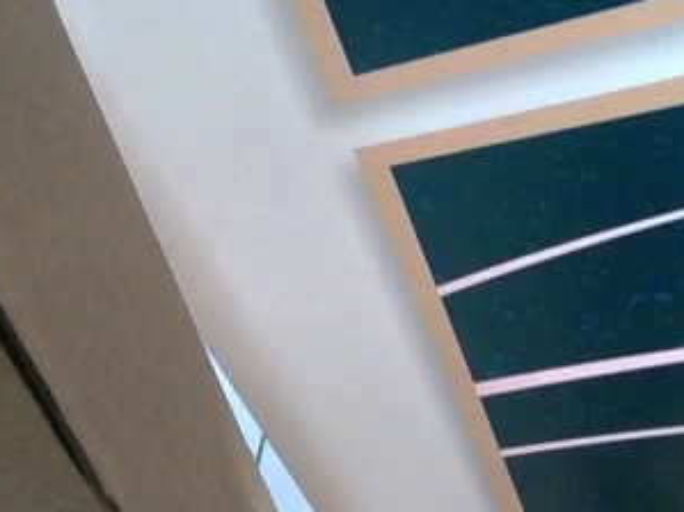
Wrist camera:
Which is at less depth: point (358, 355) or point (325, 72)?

point (325, 72)

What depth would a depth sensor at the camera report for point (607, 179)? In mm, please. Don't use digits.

three hundred sixty millimetres

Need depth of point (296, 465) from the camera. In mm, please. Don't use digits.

five hundred two millimetres

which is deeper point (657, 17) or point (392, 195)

point (392, 195)

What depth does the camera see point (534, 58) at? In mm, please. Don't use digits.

three hundred twenty-nine millimetres

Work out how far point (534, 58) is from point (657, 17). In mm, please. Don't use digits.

forty millimetres

